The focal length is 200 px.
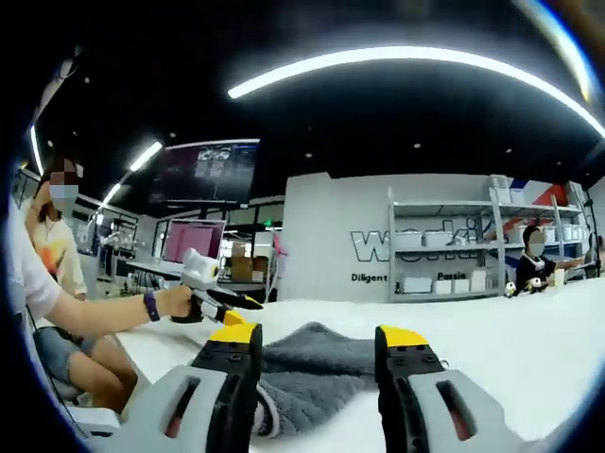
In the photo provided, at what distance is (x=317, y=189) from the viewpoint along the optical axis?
318.7 centimetres

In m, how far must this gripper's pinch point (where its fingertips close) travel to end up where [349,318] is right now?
0.66

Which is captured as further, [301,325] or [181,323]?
[301,325]

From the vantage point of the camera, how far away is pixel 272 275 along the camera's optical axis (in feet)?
9.39

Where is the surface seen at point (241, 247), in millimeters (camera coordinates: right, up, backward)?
(-1581, -250, -4134)

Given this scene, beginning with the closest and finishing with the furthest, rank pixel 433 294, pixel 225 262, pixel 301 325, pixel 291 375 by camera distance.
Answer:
pixel 291 375, pixel 301 325, pixel 433 294, pixel 225 262

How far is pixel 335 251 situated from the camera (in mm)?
2930

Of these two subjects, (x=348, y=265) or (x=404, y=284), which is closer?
(x=404, y=284)

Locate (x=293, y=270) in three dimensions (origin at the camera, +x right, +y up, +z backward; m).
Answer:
(-0.318, -0.514, -2.971)

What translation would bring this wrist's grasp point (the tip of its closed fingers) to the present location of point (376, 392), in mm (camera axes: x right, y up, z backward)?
(70, -151, -69)

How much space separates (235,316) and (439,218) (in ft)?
9.92

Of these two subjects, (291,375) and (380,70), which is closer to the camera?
(291,375)

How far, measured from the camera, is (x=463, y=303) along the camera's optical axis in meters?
0.86

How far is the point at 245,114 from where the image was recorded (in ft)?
7.11

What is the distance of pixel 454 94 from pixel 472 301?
7.191 ft

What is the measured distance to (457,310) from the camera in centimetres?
69.5

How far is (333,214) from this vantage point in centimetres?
304.6

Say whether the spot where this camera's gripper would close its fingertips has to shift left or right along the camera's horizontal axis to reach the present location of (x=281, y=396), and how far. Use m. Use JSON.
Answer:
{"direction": "left", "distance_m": 0.041}

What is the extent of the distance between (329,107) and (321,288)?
246.5 cm

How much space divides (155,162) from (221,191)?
311.9 cm

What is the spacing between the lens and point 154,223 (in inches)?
170.21

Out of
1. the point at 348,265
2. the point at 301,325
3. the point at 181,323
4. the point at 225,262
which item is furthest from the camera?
the point at 225,262

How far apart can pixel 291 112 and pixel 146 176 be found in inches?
120.74

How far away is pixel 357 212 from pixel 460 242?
156.6 centimetres

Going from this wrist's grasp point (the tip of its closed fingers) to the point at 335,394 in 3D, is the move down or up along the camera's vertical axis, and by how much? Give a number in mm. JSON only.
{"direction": "down", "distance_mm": 121}

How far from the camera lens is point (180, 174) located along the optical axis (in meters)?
0.78

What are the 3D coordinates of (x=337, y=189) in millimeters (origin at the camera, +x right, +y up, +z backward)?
(354, 750, -3132)
